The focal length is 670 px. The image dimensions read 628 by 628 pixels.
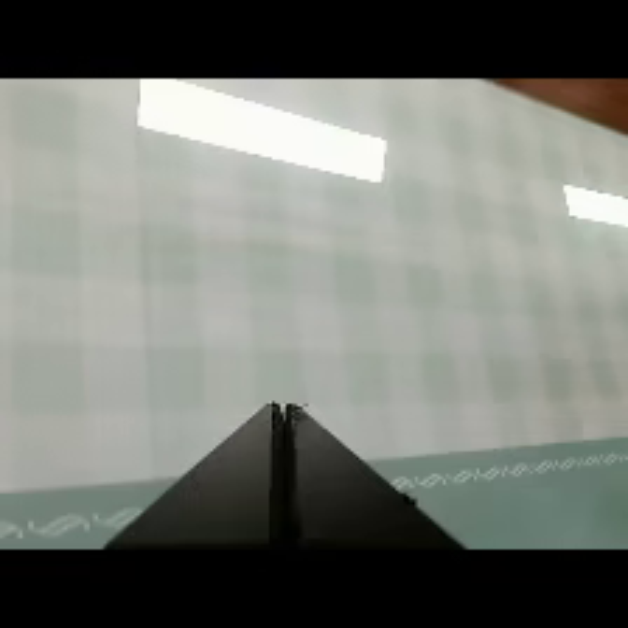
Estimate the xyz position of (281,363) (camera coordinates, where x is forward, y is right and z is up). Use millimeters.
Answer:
(471, -8, -27)

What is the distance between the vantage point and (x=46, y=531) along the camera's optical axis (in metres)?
0.361

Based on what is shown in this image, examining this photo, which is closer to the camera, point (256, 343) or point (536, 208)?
point (256, 343)

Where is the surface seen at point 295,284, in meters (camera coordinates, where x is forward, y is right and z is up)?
(0.495, 0.002, 0.030)

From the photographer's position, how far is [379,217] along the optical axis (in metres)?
0.561

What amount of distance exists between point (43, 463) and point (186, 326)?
0.400 ft

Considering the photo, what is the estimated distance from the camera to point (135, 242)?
430 mm

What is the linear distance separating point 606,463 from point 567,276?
19.2 centimetres

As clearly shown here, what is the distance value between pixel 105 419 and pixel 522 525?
1.197 feet

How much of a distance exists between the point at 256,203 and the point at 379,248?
0.388 feet

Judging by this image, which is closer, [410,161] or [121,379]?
[121,379]

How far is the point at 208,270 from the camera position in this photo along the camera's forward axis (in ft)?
1.496

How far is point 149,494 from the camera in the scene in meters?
0.397

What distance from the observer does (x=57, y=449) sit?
0.374 metres

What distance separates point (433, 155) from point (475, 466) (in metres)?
0.282

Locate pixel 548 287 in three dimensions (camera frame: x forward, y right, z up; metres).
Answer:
(0.673, 0.255, 0.038)

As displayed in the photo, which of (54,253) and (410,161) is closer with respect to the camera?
(54,253)

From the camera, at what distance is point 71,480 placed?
1.229 feet

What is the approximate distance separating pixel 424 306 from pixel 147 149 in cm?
25.9

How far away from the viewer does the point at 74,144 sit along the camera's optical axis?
419 millimetres

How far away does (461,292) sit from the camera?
1.958 feet
